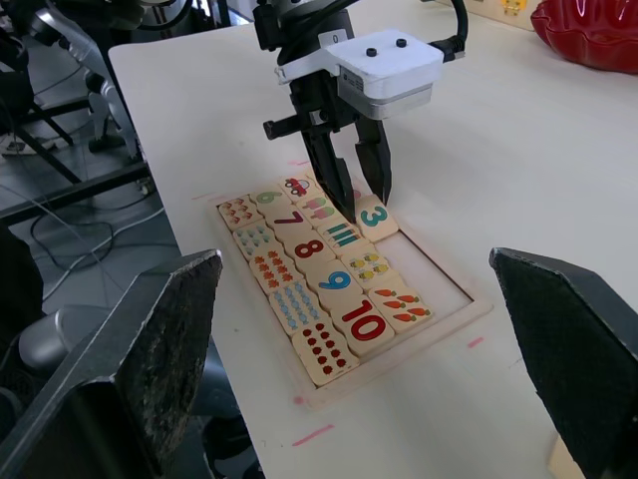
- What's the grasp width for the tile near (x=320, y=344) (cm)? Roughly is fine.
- Probably around 3 cm.
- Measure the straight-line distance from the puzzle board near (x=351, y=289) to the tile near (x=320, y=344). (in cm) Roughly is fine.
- roughly 4 cm
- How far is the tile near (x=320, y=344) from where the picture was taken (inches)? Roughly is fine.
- It's 9 in away.
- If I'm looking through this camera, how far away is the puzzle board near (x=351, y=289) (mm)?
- About 255 mm from the camera.
